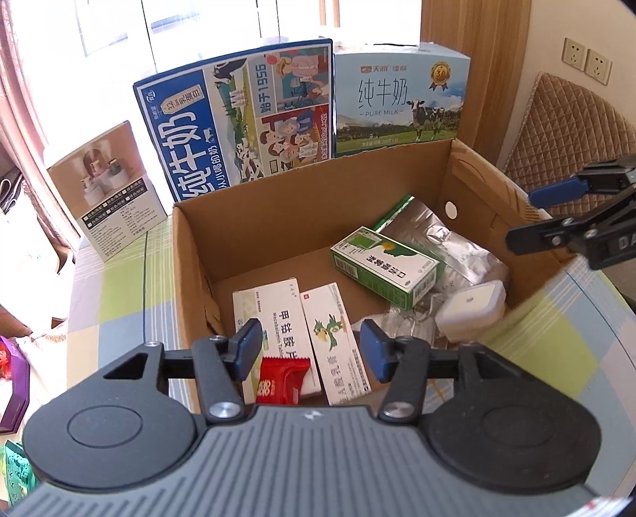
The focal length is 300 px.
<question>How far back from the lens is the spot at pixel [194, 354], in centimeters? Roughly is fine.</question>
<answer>9</answer>
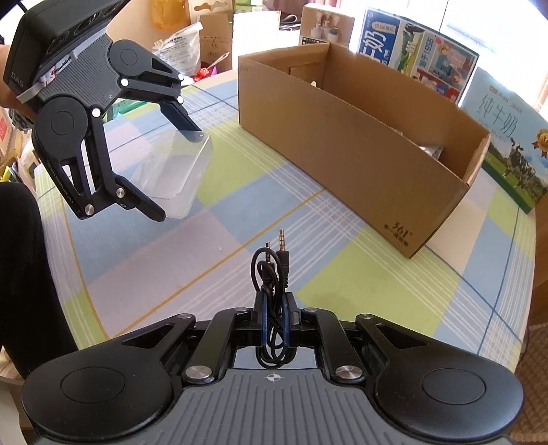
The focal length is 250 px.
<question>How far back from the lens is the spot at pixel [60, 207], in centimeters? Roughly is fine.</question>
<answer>27</answer>
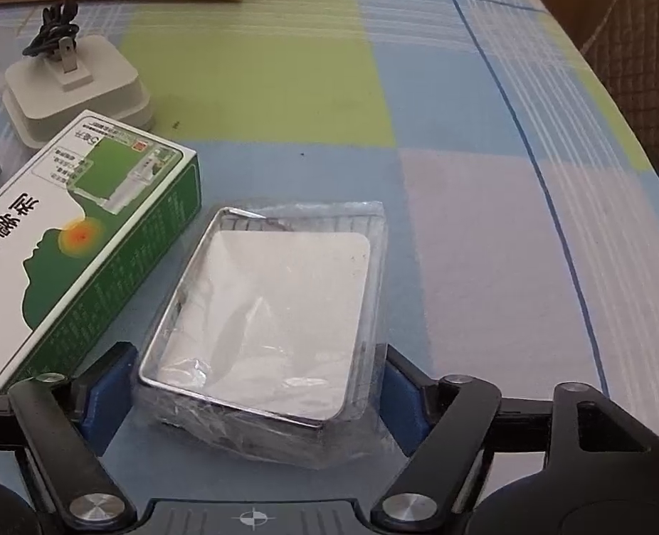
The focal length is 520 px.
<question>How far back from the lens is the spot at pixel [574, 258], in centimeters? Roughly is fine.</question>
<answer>23</answer>
